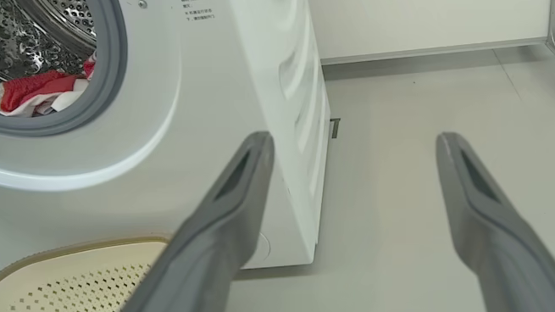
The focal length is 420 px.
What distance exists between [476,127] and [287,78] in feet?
1.69

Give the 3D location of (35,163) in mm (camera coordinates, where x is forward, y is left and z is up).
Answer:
(624, 330, -8)

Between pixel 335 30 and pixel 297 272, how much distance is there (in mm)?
645

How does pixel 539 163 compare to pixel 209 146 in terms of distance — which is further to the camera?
pixel 539 163

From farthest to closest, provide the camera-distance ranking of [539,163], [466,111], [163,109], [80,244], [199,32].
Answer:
1. [466,111]
2. [539,163]
3. [80,244]
4. [163,109]
5. [199,32]

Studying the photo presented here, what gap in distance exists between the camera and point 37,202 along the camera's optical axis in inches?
25.39

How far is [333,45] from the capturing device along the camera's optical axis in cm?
110.0

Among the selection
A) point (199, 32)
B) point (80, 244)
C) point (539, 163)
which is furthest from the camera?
point (539, 163)

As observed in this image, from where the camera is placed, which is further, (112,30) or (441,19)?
(441,19)

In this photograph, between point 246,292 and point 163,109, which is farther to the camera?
point 246,292

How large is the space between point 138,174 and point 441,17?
809mm

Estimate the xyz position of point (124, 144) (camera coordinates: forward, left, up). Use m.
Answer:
(0.579, 0.196, 0.016)

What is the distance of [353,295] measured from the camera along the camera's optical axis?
642mm

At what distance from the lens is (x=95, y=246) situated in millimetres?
653

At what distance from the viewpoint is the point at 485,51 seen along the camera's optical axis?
45.92 inches

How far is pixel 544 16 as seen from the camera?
0.95 meters

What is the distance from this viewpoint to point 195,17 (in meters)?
0.44

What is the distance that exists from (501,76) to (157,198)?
0.91 metres

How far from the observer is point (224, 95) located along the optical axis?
1.622 feet

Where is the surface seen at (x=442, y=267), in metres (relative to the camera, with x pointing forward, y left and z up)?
(0.638, -0.258, -0.175)

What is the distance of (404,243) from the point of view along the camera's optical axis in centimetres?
69.4

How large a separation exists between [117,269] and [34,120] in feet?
0.80

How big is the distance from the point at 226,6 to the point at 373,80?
817 mm
